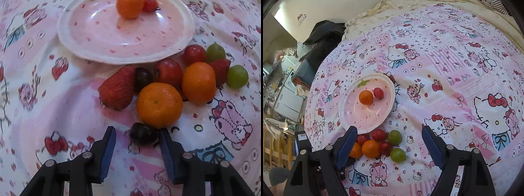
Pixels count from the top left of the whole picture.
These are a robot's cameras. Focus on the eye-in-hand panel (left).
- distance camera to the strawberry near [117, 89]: 0.11 metres
